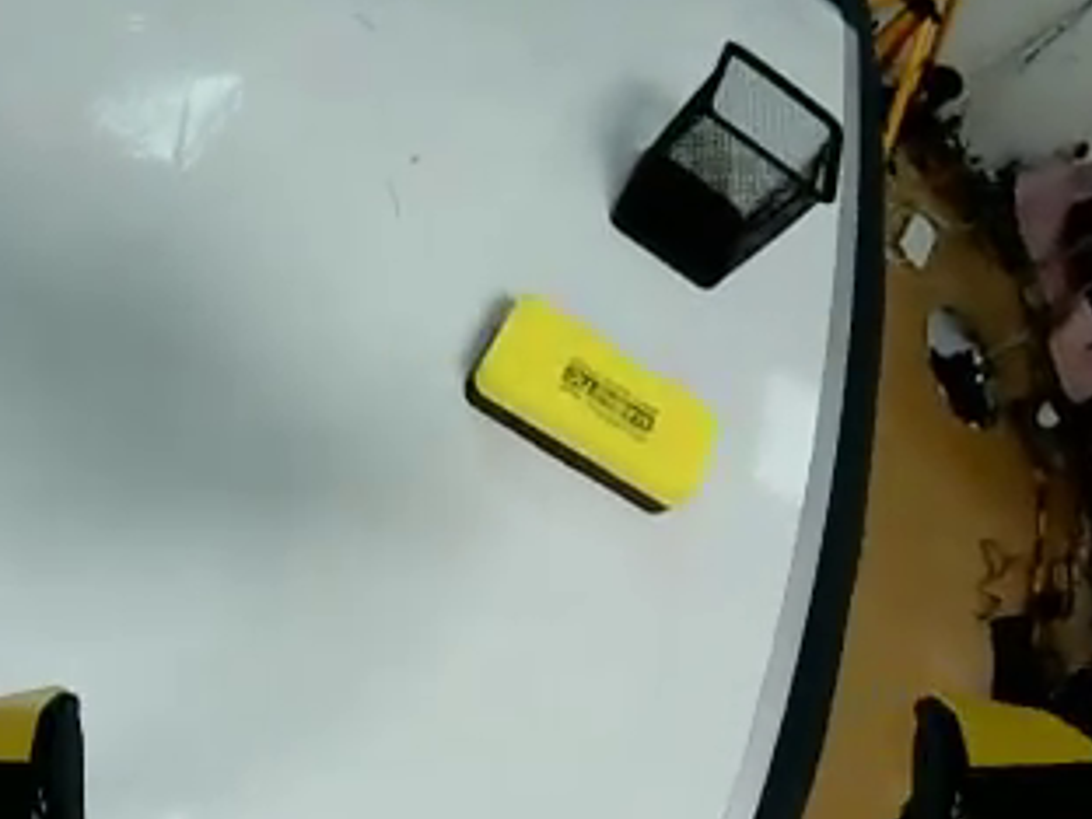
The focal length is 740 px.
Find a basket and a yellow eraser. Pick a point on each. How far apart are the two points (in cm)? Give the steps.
Basket: pixel (740, 162), depth: about 31.8 cm
Yellow eraser: pixel (554, 379), depth: about 30.8 cm
Difference across the image: about 13.4 cm
Depth difference = 31.8 - 30.8 = 1.0 cm
Straight-line distance = sqrt(difference across the image^2 + depth difference^2) = sqrt(13.4^2 + 1.0^2) = 13.4 cm
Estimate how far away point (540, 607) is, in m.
0.29
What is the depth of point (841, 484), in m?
0.38
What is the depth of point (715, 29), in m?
0.52
